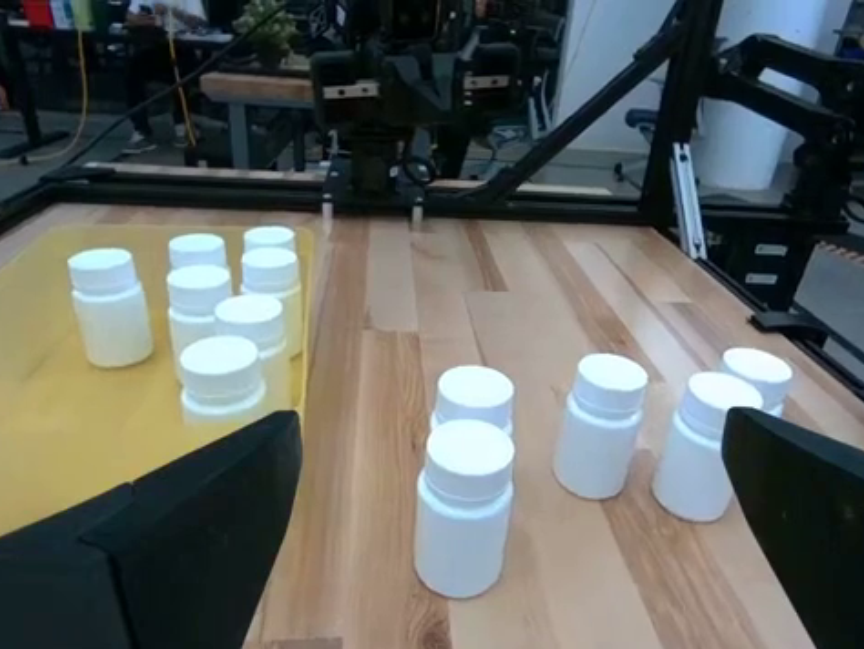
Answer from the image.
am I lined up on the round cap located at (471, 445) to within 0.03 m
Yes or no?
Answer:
No
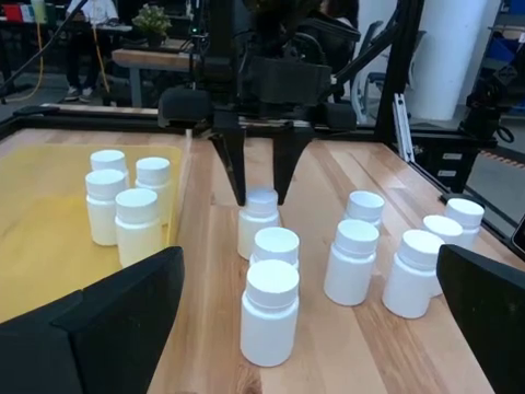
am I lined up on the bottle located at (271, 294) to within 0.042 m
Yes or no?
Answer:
No
